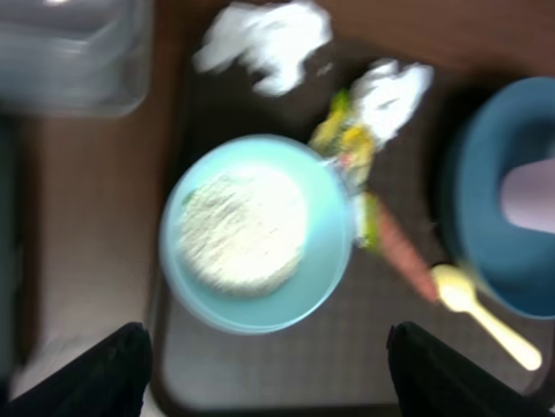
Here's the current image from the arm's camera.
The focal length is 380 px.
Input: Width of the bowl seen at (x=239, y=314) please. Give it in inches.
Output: 4.7 in
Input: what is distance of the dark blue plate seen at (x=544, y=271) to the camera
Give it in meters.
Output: 0.350 m
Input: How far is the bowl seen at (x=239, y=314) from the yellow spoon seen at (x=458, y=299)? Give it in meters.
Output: 0.200 m
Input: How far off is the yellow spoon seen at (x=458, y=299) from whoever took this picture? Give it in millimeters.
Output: 322 mm
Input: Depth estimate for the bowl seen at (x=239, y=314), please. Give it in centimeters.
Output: 24.3 cm
